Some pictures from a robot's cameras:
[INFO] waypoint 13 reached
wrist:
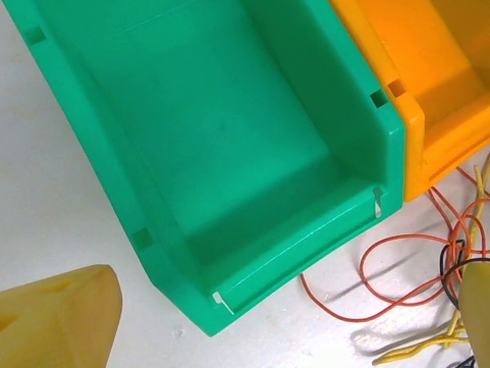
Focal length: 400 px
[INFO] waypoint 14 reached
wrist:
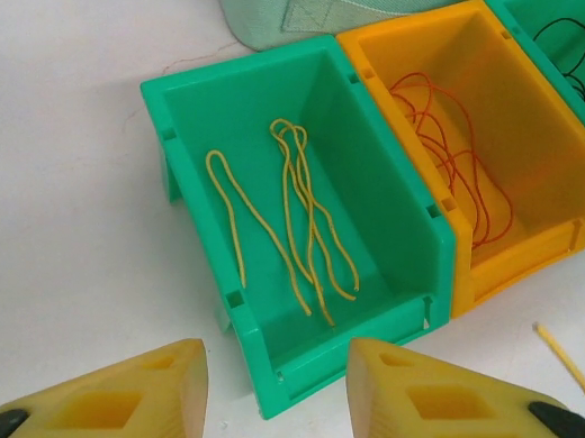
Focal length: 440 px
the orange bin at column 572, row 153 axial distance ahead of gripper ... 18.8 cm
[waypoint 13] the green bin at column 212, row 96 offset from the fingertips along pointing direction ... 15.5 cm
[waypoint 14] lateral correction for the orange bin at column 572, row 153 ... right
